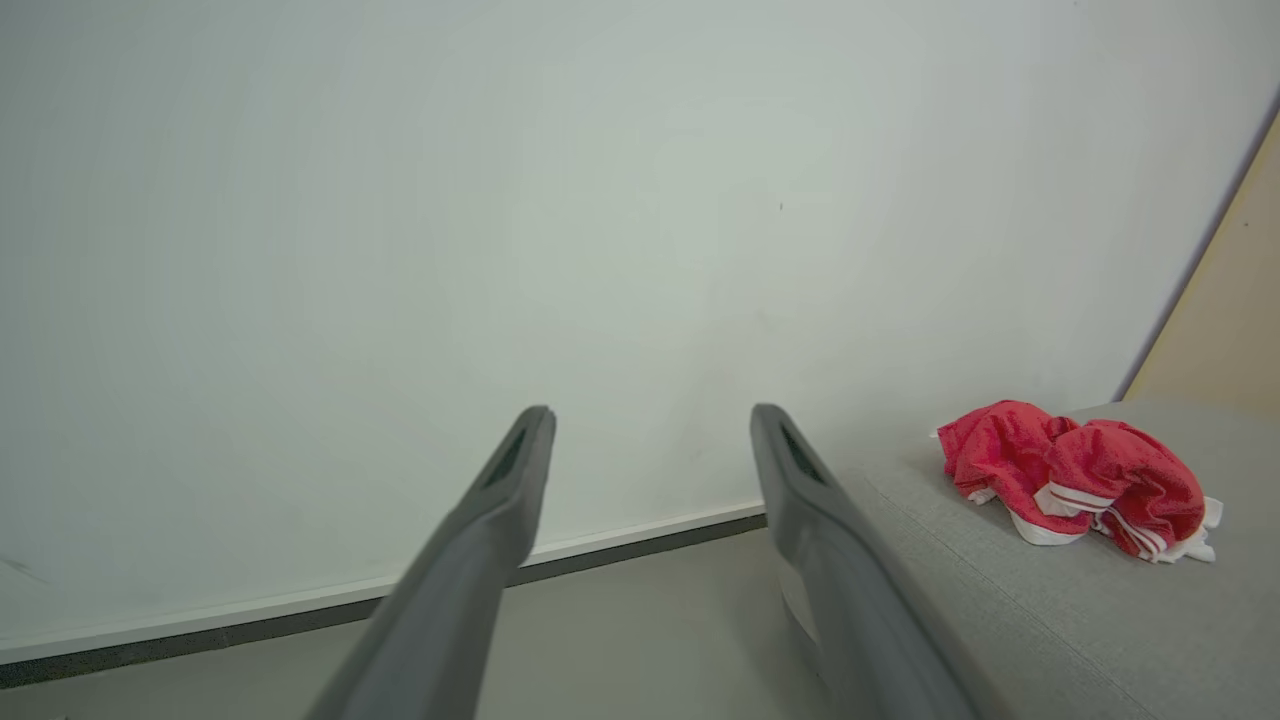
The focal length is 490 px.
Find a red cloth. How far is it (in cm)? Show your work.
Location: (1077, 476)
Edges: (1065, 542), (1089, 422)
Size in pixels = sqrt((1089 - 1065)^2 + (542 - 422)^2) = 122 px
True size: about 12.1 cm
Distance = focal length * true size / size in pixels = 490 * 12.1 / 122 = 48.6 cm
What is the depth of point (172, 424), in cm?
47.8
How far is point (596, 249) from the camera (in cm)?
57.9
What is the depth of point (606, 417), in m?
0.698
